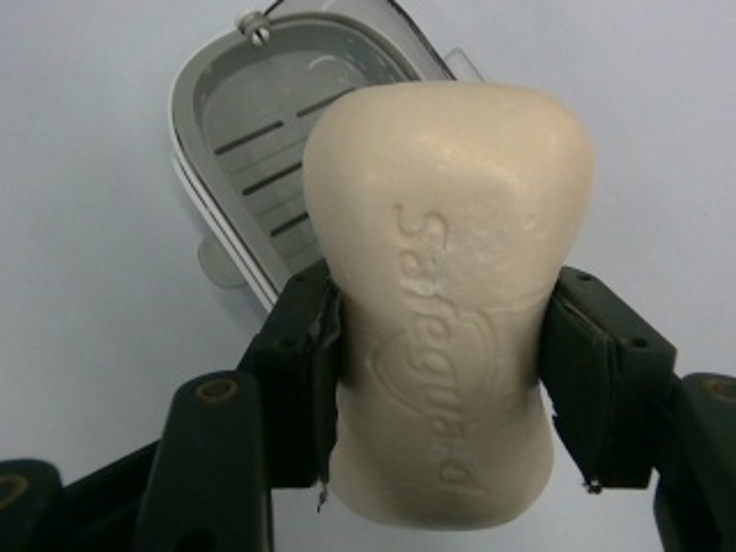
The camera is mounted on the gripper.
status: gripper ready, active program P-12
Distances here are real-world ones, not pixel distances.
Question: How far do you reckon the spot at x=601, y=500 is from the spot at x=642, y=205? Tell me briefly.
Answer: Around 5.0 in.

Question: how far away is the slotted soap dish @ x=244, y=139 from the camera in this shot
Tell me briefly.
Answer: Somewhere near 6.5 in.

Question: what depth is the soap bar @ x=445, y=286 at
Tell me briefly.
Answer: Around 3.1 in.

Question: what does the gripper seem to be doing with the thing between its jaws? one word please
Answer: holding

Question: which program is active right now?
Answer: the active program is P-12.

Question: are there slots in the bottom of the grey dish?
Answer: yes, the grey dish has several dark slots in its base.

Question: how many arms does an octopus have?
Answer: an octopus has eight arms.

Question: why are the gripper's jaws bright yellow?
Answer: they aren't yellow, the gripper's jaws are black.

Question: How far are the soap bar @ x=445, y=286 and the slotted soap dish @ x=244, y=139 from each other? Tell me briefly.
Answer: Close to 4.4 in.

